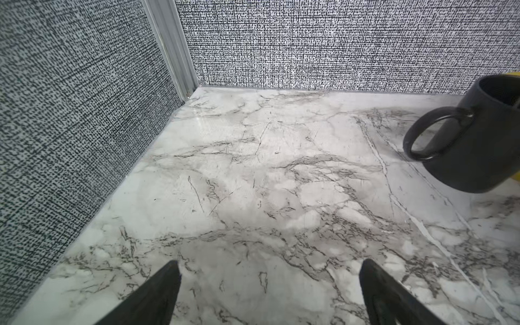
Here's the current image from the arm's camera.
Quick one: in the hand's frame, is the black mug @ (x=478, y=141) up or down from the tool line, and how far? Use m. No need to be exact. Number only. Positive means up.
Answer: 0.03
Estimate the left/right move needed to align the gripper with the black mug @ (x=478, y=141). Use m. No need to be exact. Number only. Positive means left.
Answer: -0.21
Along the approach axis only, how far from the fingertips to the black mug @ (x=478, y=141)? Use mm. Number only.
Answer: 108
